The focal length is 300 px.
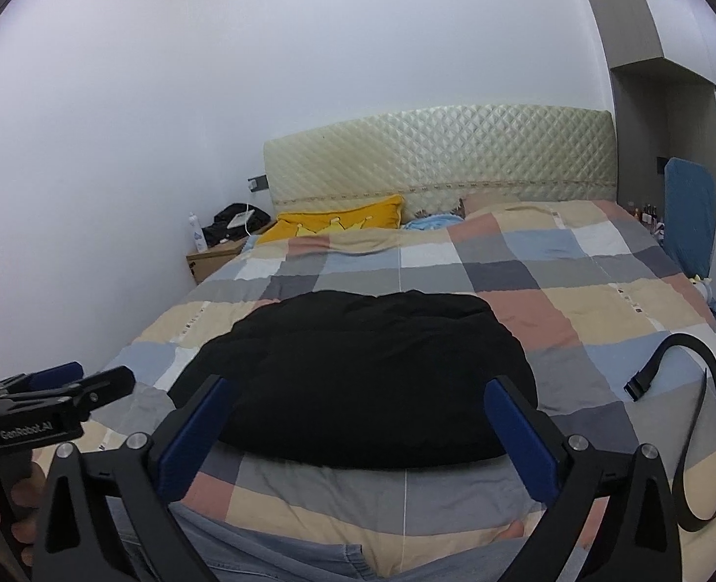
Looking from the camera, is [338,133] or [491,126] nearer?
[491,126]

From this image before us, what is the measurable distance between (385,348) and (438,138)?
1.11m

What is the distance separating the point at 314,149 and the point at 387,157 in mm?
365

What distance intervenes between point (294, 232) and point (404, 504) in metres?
1.13

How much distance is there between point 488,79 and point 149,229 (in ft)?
5.95

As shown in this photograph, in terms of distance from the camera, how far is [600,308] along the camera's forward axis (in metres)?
0.54

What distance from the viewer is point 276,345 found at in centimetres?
44.1

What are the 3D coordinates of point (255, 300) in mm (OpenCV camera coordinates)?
(-316, 29, 892)

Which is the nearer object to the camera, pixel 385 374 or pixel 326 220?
pixel 385 374

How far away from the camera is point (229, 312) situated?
2.792 feet

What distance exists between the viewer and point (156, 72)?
1075 mm

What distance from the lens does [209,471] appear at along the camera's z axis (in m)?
0.37

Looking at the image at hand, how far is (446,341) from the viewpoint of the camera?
0.40 m

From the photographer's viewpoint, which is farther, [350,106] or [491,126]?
[350,106]

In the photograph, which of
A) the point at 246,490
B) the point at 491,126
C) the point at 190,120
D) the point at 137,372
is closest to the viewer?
the point at 246,490

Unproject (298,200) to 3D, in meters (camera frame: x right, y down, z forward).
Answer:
(-0.305, -0.464, 1.487)

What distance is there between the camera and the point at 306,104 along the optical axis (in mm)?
1325

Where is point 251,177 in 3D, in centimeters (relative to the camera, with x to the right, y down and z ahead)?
(-64.1, -67.9, 164.5)

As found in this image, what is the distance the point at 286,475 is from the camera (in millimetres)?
363

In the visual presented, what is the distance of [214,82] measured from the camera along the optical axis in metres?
1.36

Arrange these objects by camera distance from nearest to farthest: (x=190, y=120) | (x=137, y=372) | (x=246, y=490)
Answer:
(x=246, y=490), (x=137, y=372), (x=190, y=120)

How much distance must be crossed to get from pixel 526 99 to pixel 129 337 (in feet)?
7.25

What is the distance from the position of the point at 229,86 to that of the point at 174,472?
1936 mm
